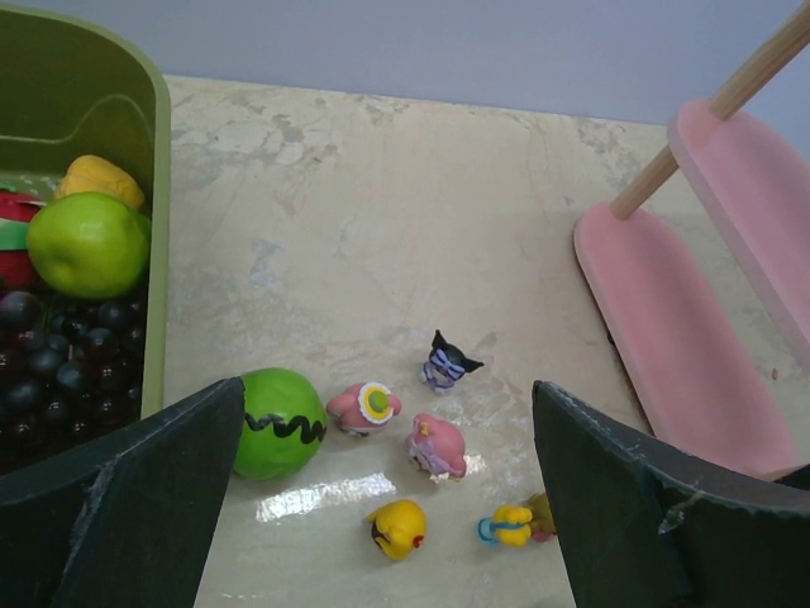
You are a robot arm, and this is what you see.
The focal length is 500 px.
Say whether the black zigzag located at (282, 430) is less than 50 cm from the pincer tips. yes
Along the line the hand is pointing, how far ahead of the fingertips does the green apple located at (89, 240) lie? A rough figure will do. 6 in
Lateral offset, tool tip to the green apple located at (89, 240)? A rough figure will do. left 8 in
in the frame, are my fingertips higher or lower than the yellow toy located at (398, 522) higher
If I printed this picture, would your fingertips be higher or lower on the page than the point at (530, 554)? higher
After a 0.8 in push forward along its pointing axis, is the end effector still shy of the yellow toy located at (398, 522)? yes
